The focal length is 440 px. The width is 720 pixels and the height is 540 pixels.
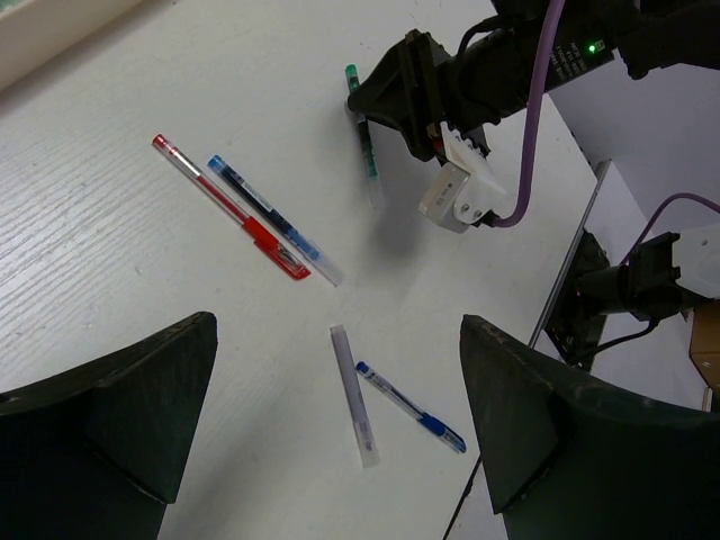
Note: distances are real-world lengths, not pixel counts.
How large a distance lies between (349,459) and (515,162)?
0.43 m

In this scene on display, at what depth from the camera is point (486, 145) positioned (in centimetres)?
36.6

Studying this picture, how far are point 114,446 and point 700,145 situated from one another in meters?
0.85

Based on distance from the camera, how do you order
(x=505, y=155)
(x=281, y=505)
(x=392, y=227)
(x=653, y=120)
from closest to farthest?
(x=281, y=505)
(x=392, y=227)
(x=505, y=155)
(x=653, y=120)

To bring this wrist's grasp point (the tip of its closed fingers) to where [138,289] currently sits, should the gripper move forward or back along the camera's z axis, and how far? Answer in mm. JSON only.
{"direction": "forward", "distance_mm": 138}

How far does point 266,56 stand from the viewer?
1.231 ft

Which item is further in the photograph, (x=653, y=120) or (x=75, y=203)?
(x=653, y=120)

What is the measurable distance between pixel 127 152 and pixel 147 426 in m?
0.25

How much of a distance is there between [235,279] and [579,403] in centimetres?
28.2

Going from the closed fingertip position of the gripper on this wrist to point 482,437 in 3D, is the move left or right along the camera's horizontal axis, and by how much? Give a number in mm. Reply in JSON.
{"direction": "right", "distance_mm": 42}

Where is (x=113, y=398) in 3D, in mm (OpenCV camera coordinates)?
(-48, 25, 88)

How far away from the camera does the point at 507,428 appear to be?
0.333 ft

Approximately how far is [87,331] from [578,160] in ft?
2.29

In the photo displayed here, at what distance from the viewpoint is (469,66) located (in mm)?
313

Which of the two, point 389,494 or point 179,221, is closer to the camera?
point 179,221

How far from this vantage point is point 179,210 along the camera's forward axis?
1.021ft

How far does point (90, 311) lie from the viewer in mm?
269

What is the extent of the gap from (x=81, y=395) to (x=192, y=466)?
241mm

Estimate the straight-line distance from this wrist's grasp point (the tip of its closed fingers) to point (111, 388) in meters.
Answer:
0.07

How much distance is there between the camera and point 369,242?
408 millimetres

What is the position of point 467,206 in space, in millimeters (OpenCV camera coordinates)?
(82, -48, 312)

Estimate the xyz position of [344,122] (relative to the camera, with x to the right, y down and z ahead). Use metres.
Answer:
(-0.006, -0.143, 0.415)

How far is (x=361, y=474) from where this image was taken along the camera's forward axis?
36.2 cm

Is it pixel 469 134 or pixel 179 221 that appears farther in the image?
pixel 469 134

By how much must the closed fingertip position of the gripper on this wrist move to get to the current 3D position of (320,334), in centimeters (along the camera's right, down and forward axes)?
(-2.0, 3.3, 21.2)

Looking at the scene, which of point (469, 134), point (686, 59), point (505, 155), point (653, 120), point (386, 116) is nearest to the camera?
point (686, 59)

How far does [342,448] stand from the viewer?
35.6 centimetres
